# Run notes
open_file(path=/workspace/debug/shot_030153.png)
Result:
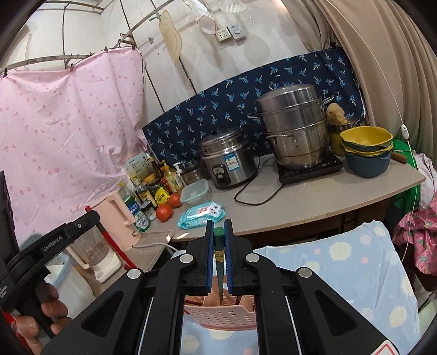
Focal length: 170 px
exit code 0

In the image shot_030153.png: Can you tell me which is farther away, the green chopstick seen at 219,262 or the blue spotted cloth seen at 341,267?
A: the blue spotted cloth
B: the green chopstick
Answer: A
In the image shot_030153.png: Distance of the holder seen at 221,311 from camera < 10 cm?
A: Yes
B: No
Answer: B
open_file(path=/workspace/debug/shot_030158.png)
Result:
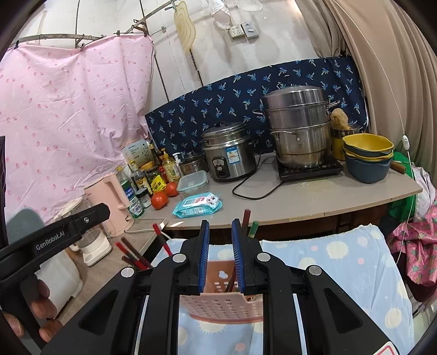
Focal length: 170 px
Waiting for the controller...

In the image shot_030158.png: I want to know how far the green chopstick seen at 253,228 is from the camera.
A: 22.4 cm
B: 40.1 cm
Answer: A
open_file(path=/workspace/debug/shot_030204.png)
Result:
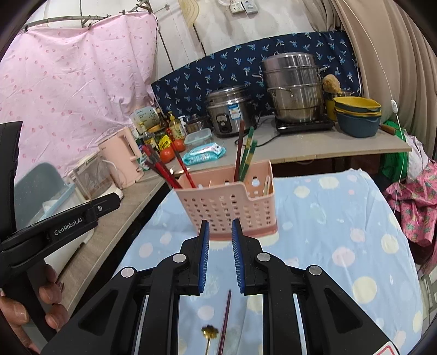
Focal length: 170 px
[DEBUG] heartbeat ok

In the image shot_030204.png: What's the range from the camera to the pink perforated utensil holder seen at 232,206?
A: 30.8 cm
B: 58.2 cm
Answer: A
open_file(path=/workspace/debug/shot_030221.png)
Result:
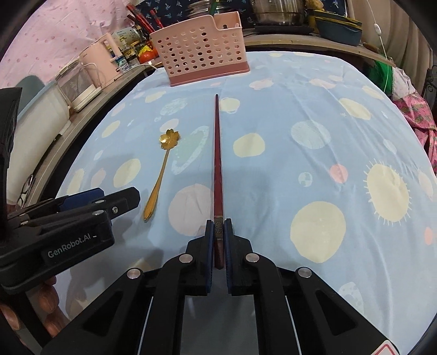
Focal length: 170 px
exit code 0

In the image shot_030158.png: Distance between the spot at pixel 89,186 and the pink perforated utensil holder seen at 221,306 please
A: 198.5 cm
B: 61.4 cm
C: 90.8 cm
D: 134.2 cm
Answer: B
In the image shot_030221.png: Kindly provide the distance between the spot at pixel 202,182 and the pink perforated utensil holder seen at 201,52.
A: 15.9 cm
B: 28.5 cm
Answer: B
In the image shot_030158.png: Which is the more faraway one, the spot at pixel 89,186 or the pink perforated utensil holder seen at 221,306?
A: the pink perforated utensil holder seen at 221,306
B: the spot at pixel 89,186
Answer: B
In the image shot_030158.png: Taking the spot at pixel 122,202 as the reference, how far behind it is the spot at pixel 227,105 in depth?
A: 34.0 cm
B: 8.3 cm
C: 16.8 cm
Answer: A
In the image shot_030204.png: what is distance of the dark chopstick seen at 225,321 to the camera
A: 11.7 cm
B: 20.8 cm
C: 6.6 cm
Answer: B
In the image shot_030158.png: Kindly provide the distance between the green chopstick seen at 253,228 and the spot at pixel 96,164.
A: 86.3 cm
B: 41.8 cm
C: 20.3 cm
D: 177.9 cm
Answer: A
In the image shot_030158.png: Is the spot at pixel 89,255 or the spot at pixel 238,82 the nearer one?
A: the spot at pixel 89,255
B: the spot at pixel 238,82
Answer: A
